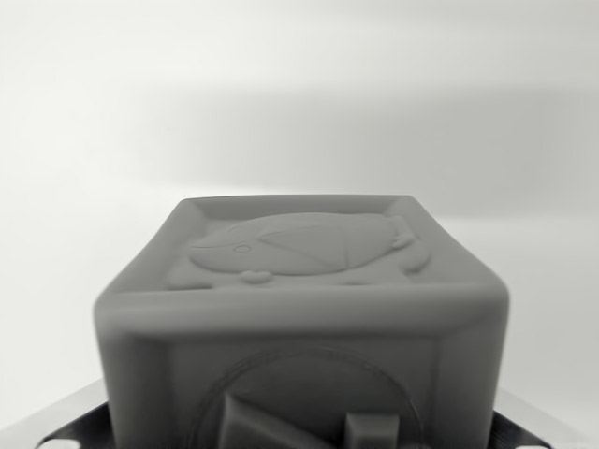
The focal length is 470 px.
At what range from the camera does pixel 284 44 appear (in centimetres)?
22.4

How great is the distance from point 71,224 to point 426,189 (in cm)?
18.5

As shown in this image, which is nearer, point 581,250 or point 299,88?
point 299,88

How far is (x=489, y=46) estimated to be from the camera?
223 mm

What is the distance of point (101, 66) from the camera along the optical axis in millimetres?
227

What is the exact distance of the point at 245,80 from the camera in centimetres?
22.9

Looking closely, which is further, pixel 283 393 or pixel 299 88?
pixel 299 88

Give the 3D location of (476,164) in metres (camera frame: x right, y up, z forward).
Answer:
(0.085, 0.031, 0.239)

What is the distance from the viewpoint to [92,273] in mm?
257

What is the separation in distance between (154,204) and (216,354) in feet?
0.646

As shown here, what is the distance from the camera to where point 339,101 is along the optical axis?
0.758 feet

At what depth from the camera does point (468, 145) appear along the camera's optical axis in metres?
0.236

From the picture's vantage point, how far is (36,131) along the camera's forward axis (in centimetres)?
23.6

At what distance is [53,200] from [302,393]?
0.226 meters

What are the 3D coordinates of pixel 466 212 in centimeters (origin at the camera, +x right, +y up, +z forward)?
(8.3, 0.7, 24.6)

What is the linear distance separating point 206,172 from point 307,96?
0.063 metres

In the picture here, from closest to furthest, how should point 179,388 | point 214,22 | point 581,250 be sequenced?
point 179,388
point 214,22
point 581,250

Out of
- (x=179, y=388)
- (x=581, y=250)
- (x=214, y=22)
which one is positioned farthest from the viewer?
(x=581, y=250)

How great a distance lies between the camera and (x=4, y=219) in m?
0.249

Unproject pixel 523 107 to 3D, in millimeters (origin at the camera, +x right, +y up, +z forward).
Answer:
(105, 58, 231)
